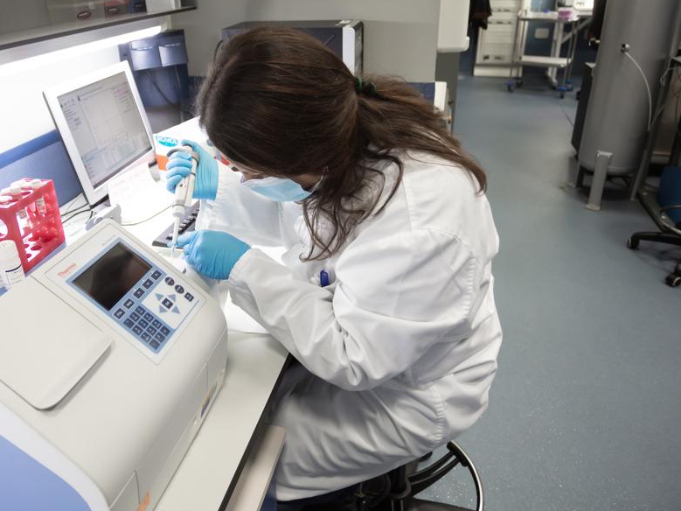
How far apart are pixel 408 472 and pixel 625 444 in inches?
37.2

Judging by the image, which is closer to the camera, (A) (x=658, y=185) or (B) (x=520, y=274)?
(B) (x=520, y=274)

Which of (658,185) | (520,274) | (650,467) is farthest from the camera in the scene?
(658,185)

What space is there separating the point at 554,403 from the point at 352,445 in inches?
46.0

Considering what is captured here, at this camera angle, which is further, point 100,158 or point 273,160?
point 100,158

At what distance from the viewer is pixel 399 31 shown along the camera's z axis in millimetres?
2431

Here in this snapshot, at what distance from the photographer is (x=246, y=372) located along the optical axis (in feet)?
3.48

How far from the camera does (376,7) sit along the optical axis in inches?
93.9

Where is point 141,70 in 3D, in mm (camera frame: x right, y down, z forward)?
(-745, -692, 2008)

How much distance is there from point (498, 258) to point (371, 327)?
2.16 metres

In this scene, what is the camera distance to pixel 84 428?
0.67 meters

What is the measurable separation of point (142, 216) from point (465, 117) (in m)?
4.31

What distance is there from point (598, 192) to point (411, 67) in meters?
1.63

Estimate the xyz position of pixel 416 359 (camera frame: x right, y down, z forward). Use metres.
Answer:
(0.13, 0.18, 1.03)

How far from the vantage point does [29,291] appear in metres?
0.74

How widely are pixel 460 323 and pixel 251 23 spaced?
1.86 m

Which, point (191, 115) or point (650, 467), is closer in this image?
point (650, 467)

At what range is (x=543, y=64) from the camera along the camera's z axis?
20.7ft

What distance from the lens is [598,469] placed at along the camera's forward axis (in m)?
1.85

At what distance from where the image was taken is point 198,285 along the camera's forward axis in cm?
100

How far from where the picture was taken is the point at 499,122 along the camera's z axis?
524cm

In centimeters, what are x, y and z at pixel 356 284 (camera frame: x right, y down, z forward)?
(2, 5, 100)

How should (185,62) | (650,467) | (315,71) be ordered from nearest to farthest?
(315,71), (650,467), (185,62)
